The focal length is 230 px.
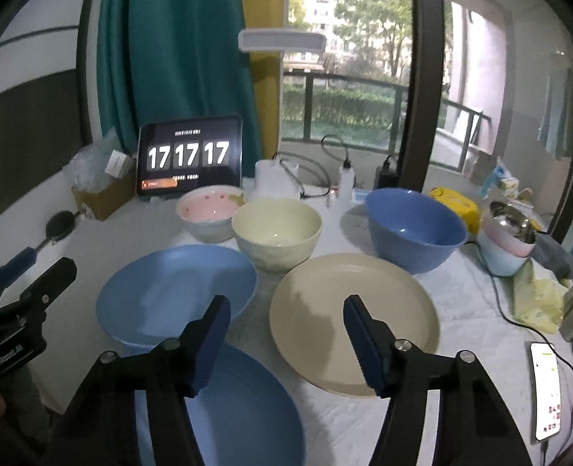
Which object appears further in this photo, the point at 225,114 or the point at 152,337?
the point at 225,114

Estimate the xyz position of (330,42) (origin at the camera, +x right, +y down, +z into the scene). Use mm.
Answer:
(364, -1580, 1423)

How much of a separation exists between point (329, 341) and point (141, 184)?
1.577 feet

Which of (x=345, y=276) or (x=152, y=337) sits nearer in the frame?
(x=152, y=337)

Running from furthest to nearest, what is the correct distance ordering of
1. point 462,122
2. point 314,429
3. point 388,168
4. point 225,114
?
1. point 462,122
2. point 225,114
3. point 388,168
4. point 314,429

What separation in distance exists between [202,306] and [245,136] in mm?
378

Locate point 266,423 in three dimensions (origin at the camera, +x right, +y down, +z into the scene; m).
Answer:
(-0.016, 0.155, 0.142)

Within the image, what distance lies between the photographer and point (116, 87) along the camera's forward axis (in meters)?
0.391

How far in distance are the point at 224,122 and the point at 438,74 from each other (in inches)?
20.99

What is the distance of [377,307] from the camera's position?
0.859ft

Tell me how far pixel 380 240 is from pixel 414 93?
0.440m

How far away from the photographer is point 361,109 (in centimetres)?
167.8

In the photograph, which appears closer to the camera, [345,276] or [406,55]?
[345,276]

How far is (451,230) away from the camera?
11.65 inches

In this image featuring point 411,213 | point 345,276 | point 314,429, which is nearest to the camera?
point 314,429

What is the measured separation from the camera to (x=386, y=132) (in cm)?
172.5

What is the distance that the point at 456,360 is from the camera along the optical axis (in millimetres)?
58

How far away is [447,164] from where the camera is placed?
1.811 meters

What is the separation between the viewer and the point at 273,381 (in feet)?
0.542

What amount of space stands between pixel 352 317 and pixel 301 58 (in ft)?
6.860

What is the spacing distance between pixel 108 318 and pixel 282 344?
0.182 metres

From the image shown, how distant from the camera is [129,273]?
0.240 metres

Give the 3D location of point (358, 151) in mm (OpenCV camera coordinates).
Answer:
(614, -699, 1850)
